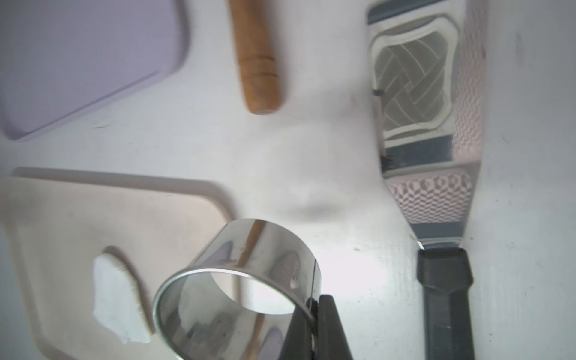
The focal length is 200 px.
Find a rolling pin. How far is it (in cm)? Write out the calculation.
Location: (256, 65)
Edges: (237, 58), (272, 52)
Apparent size = sqrt((272 - 237)^2 + (58 - 52)^2) = 36 px
Real size: about 2.4 cm
Depth = focal length * real size / apparent size = 200 * 2.4 / 36 = 13.3 cm
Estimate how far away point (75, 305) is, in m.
0.285
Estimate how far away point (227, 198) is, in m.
0.183
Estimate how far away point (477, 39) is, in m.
0.111
